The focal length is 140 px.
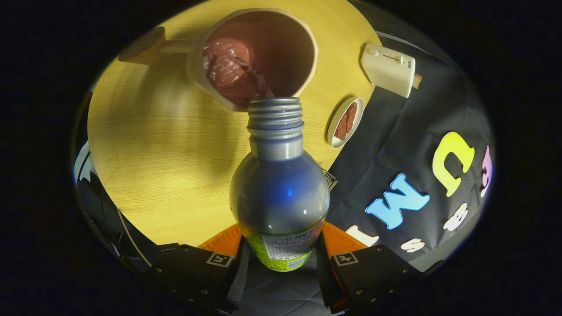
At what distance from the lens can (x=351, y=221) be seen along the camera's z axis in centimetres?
78.4

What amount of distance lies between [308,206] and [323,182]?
0.020 metres

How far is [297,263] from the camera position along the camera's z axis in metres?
0.114

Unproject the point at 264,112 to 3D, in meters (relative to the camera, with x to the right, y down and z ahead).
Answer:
(-0.010, -0.029, 0.066)

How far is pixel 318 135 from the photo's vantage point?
0.422m

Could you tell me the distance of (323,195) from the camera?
82 mm

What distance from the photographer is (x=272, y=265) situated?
0.114 metres

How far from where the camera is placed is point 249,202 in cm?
7.3

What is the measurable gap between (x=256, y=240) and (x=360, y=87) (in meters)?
0.562

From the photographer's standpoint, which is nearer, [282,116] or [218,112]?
[282,116]

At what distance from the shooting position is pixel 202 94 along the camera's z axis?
0.153 m

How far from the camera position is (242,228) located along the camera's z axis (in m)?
0.087

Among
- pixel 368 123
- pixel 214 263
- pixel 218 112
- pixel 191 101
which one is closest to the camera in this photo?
pixel 214 263

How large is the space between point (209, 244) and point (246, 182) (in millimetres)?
74

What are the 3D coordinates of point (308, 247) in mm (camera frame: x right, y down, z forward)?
(19, 77, 96)

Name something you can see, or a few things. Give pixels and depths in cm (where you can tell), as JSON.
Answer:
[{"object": "cup", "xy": [259, 57]}, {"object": "small dish", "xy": [346, 121], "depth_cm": 43.5}, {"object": "bottle", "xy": [280, 188], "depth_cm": 7.0}]

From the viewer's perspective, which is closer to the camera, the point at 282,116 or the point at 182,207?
the point at 282,116

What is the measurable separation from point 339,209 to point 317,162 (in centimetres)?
49.3
